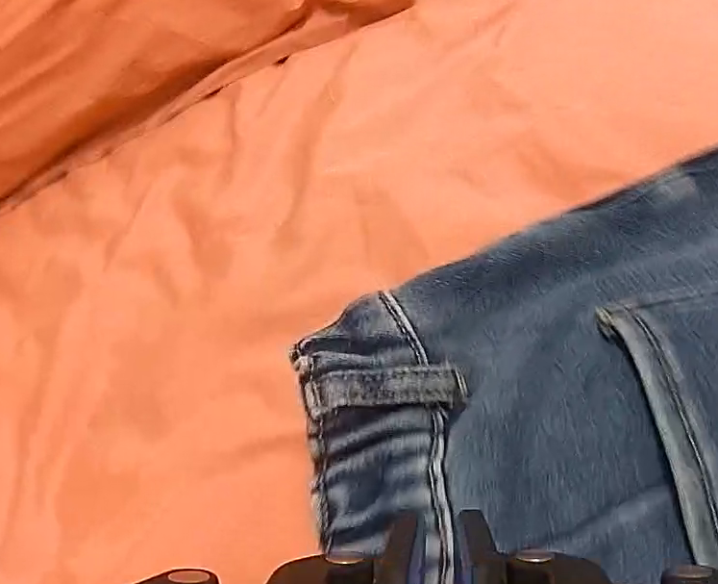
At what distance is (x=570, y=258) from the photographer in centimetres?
23.8

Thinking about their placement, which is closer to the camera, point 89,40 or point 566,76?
point 566,76

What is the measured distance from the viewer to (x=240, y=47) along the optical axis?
55.1cm

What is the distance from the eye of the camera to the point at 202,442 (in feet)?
1.042

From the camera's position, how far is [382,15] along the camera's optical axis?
547 millimetres

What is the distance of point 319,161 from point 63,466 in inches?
8.93

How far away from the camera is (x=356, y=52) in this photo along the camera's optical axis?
0.518 m

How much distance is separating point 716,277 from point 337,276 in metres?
0.186

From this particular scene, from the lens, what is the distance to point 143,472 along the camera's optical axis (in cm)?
31.8

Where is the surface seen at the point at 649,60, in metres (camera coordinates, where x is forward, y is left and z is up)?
(0.390, -0.168, 0.141)

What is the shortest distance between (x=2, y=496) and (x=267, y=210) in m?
0.220

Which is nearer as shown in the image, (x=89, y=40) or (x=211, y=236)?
(x=211, y=236)

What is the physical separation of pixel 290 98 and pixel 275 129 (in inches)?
1.44

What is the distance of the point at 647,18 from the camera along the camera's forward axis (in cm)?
42.2

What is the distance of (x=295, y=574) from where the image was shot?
98 millimetres

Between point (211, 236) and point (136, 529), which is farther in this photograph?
point (211, 236)

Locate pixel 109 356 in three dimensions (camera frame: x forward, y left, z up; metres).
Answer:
(0.384, 0.139, -0.034)

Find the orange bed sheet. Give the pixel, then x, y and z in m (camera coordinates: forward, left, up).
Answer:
[96, 386], at (0.370, 0.143, -0.048)
